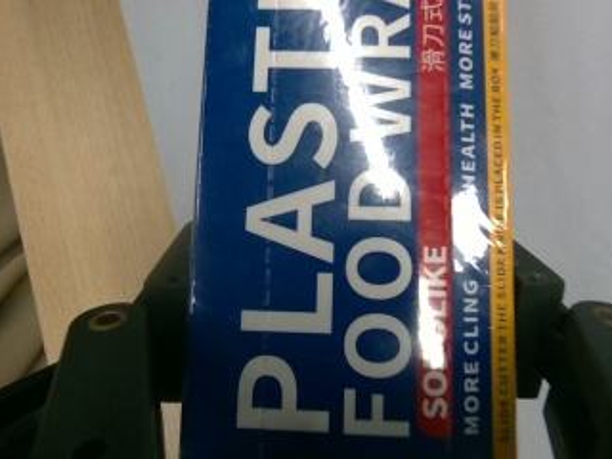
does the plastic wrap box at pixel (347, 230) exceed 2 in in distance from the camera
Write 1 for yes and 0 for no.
1
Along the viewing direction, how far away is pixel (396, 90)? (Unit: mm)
Pixel (396, 90) has a depth from the camera of 75 mm.
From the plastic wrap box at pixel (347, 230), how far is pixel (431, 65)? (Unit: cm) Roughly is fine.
As the crow flies, the plastic wrap box at pixel (347, 230) to pixel (431, 65) is 3 cm.
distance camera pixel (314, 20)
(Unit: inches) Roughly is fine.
The camera is separated from pixel (314, 20) by 3 in.
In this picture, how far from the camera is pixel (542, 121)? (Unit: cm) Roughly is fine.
In this image, the depth of pixel (542, 121) is roughly 14 cm.
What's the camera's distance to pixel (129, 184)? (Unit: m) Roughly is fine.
The z-distance from the camera to pixel (129, 184) is 0.18 m.
